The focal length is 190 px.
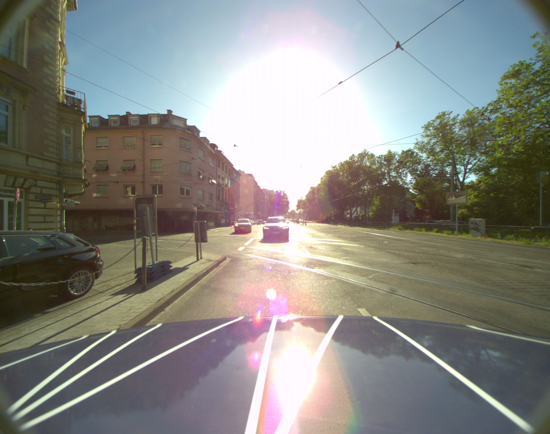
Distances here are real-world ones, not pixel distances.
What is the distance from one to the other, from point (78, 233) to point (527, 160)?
48246 mm

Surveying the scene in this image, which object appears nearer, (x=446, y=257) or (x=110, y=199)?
(x=446, y=257)

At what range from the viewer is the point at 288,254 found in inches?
359

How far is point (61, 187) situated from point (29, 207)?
155 cm

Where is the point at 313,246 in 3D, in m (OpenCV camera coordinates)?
(2.20, 1.64, 11.41)

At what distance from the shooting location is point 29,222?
9163 millimetres

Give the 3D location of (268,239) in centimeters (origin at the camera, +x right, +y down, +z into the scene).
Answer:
(-52, 153, 1423)

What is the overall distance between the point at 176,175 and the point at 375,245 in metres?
23.6

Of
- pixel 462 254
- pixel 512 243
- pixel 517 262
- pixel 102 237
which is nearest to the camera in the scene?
pixel 517 262

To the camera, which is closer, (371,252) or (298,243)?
(371,252)

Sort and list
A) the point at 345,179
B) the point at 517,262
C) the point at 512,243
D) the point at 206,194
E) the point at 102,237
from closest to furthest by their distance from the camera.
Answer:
the point at 517,262, the point at 512,243, the point at 102,237, the point at 206,194, the point at 345,179

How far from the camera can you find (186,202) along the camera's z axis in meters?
25.2

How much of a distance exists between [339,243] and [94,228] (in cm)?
3000

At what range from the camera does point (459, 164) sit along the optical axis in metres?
32.0

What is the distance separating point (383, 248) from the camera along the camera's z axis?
34.5 ft

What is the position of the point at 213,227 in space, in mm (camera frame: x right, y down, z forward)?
(-10793, 1395, 33089)

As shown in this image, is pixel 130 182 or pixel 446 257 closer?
pixel 446 257

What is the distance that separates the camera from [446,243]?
12.4 m

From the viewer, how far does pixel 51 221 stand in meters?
9.99

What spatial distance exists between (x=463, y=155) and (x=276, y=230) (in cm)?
2994

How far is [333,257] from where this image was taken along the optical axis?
817 centimetres

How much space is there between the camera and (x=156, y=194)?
24108mm

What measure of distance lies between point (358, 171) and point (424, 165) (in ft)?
57.8
